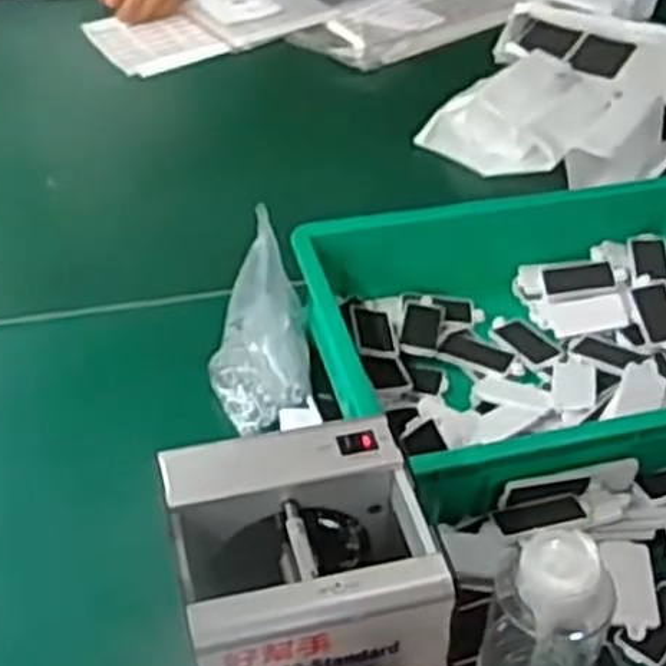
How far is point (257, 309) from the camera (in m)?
0.716
